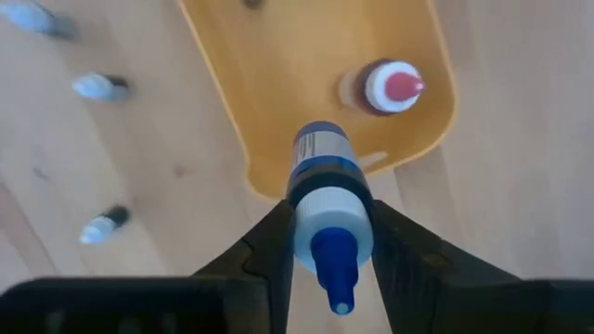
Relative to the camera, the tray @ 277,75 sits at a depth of 25.2 cm.
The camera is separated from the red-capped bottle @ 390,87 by 15.7 cm.
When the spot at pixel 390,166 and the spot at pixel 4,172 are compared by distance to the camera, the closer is the spot at pixel 390,166.
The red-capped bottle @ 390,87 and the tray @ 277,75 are 12.0 cm apart.
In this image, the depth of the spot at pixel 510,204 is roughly 29.2 cm.
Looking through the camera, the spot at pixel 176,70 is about 24.7 cm away.
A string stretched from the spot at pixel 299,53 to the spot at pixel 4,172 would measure 27.3 cm.
